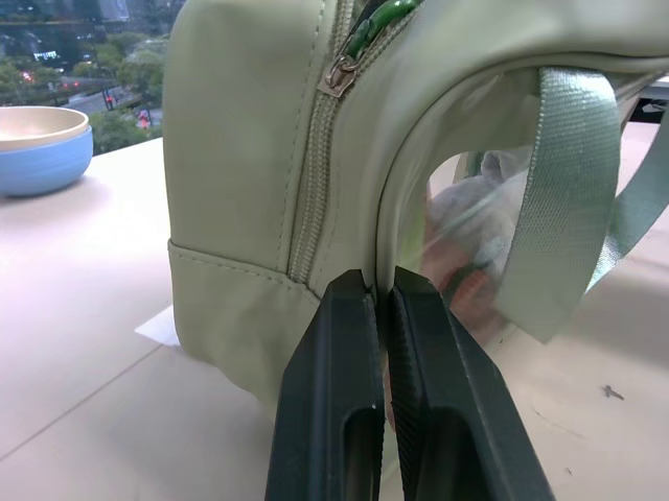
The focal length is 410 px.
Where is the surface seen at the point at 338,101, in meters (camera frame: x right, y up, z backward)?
(0.001, 0.038, -0.104)

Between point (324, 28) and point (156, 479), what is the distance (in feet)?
0.572

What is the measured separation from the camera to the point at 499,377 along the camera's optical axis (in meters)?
0.065

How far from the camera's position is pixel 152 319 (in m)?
0.258

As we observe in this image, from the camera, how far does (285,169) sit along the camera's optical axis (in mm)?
120

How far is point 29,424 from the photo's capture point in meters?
0.194

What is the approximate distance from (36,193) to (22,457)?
0.372m

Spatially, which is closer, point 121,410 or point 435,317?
point 435,317

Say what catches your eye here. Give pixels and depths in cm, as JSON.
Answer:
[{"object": "strap", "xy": [558, 198], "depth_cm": 8.3}]

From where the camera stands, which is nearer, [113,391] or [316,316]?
[316,316]

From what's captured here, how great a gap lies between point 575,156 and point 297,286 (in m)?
0.082

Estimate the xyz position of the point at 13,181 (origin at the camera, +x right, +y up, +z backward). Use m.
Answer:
(-0.340, 0.075, -0.428)

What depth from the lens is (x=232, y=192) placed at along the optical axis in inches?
5.11

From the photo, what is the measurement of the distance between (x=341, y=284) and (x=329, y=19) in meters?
0.068

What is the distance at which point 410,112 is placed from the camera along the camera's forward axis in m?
0.080

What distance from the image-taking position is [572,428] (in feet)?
0.578

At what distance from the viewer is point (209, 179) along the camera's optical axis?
13.1 cm

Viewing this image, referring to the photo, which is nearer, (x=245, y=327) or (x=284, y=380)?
(x=284, y=380)
